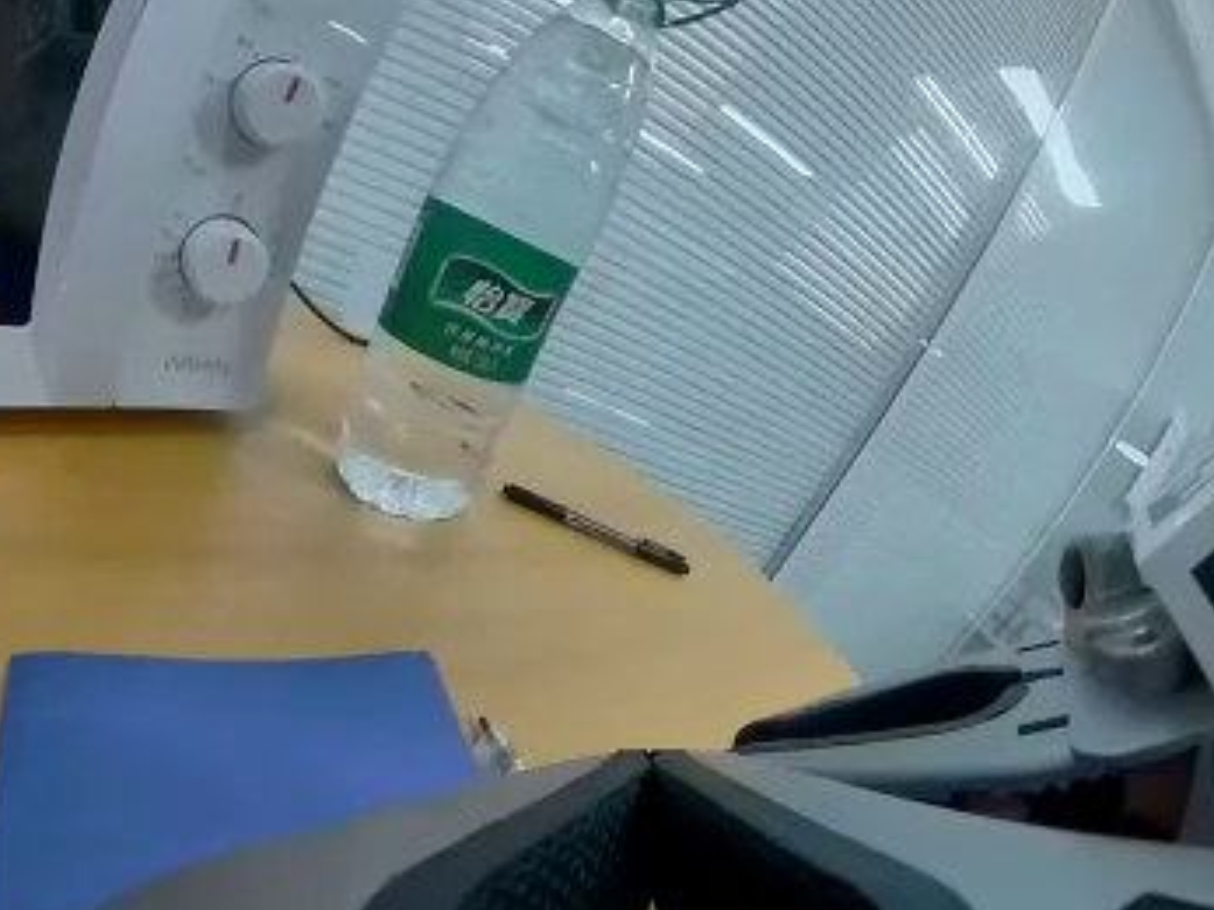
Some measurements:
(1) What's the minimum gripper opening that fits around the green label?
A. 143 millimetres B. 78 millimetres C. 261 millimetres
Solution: B.
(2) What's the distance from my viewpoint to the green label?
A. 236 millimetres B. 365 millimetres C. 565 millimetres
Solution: A.
